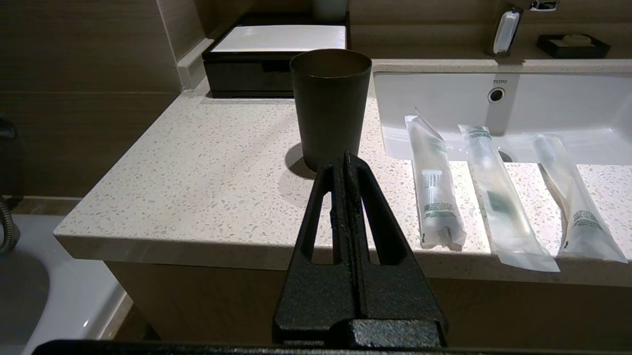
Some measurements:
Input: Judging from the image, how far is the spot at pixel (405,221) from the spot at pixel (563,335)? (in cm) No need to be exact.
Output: 25
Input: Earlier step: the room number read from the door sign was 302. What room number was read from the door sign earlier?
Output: Room 302.
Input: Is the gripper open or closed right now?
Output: The gripper is closed, with its two fingers together.
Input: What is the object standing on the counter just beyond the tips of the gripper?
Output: It is a dark grey cup.
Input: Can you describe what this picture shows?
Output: A black gripper reaches over a speckled white bathroom counter with a dark cup, a black box and three packets in translucent wrappers beside a white sink, with part of a bathtub at the left.
